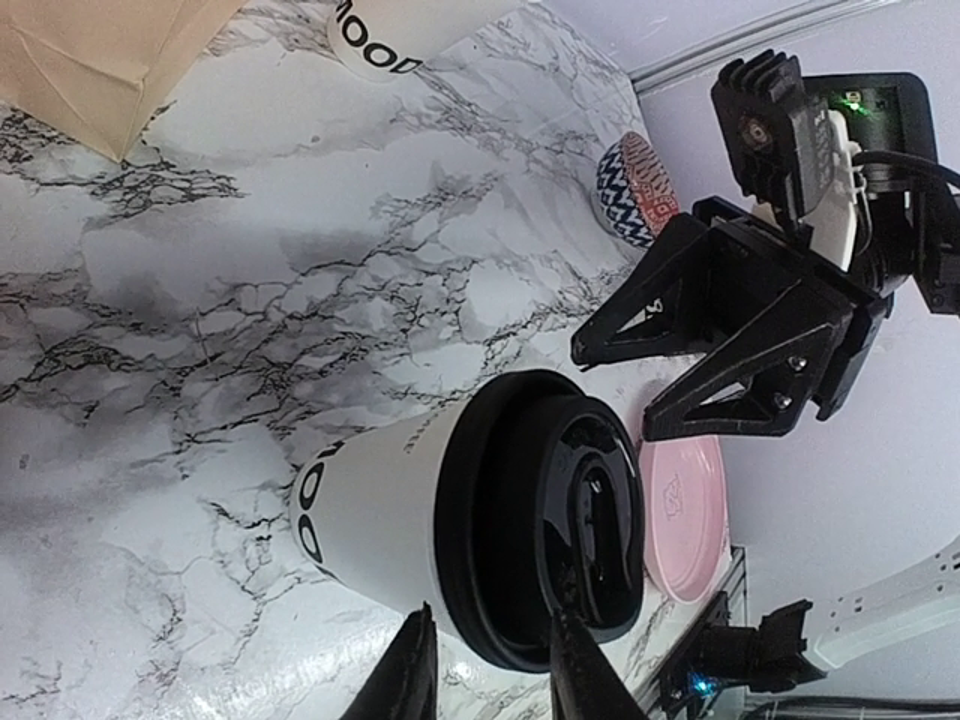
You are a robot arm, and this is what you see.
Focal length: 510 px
### Operator here: in the gripper camera, should I jog up or down to aim at the cup at column 491, row 509?
It has to go up to point at the cup at column 491, row 509.

### Operator here: in the gripper camera, should I jog up or down to aim at the brown paper bag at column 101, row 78?
It has to go up to point at the brown paper bag.

### Camera view: the brown paper bag left or right of the gripper?
The brown paper bag? left.

### How far is the black lid displaced sideways from the gripper fingers? Round it.
1 cm to the right to line up with the black lid.

### how far do I still have to push forward to be even with the cup at column 491, row 509
Round it.
Something like 3 cm.

### Please tell me how far I should go up or down in the gripper's own frame to center on the black lid. Round it.
About 1 cm up.

### How far does the hand have to reach forward to get level with the brown paper bag? Round it.
8 cm more.

